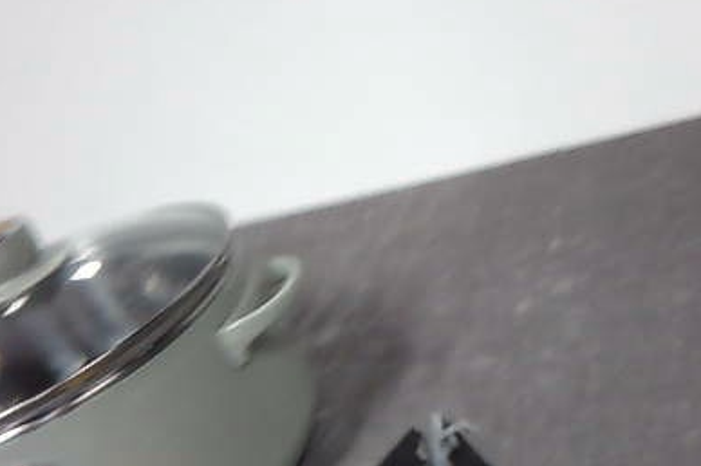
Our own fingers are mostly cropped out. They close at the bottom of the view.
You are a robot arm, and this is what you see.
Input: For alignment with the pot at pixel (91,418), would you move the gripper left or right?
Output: Left
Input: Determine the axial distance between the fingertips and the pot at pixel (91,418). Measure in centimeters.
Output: 20.5 centimeters
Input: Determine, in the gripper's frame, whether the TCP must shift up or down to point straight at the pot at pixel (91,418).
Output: Down
